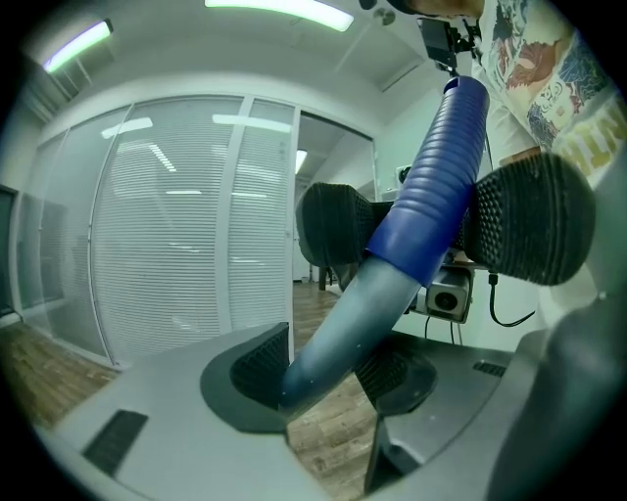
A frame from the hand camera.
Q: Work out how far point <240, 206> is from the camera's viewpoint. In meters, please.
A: 0.948 m
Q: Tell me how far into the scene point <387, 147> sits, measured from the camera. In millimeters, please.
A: 1269 mm
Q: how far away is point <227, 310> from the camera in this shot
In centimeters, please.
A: 90.7 cm
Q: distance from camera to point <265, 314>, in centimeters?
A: 101.0 cm
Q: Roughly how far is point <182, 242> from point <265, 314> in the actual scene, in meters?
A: 0.776 m
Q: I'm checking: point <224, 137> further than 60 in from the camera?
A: No
